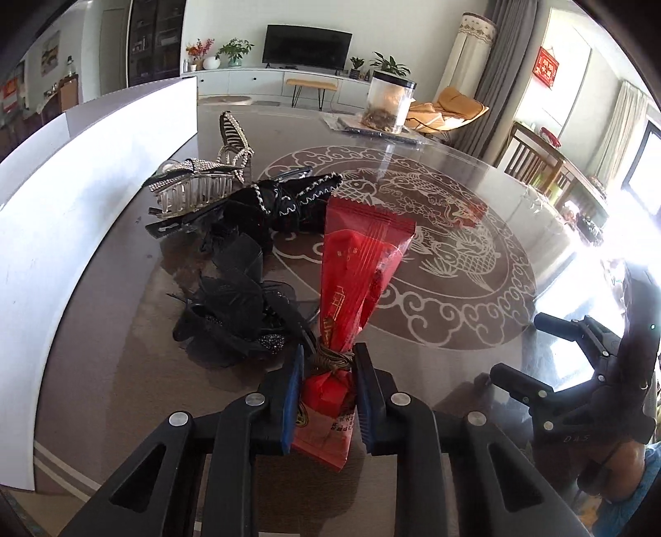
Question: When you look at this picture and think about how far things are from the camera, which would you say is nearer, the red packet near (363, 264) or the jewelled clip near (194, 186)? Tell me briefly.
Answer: The red packet, I think.

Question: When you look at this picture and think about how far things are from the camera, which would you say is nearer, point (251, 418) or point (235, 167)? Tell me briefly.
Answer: Point (251, 418), I think.

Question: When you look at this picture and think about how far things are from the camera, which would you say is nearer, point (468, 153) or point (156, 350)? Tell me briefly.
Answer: Point (156, 350), I think.

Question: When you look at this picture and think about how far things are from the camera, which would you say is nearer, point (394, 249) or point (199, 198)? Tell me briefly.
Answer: Point (394, 249), I think.

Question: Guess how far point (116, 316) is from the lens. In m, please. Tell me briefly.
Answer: Approximately 0.13 m.

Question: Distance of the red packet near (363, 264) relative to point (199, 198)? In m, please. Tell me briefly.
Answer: About 0.14 m.

